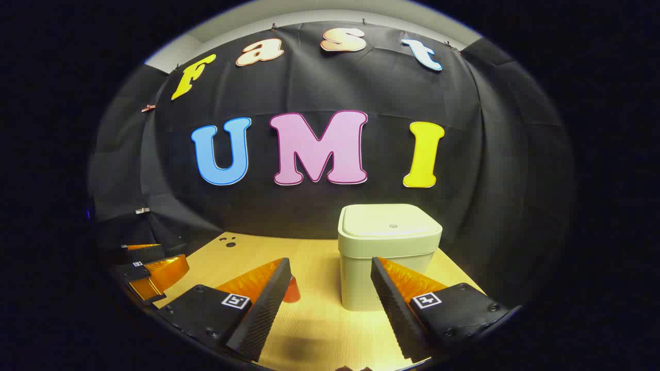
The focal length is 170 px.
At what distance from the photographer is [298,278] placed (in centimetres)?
47.6

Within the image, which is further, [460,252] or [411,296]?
[460,252]

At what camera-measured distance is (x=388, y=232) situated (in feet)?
0.83

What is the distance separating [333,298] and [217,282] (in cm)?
40.7

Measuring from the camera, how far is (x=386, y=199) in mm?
642

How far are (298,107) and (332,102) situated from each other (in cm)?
12.5

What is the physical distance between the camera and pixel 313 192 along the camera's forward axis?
0.64 m

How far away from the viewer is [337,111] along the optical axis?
20.67 inches

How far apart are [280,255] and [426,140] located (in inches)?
31.13

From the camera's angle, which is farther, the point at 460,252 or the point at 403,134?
the point at 460,252

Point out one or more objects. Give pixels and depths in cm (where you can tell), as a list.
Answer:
- garbage bin (389, 255): 24.3 cm
- wooden desktop (319, 330)

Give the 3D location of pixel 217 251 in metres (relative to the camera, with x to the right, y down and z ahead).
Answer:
(-0.526, 0.325, 0.593)

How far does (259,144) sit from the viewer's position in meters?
0.56

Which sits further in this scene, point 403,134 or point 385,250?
point 403,134

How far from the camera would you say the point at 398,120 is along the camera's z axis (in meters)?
0.53

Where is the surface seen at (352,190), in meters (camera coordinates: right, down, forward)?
(0.084, 0.000, 0.631)

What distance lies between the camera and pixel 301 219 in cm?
69.0

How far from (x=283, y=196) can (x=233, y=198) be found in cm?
24.2
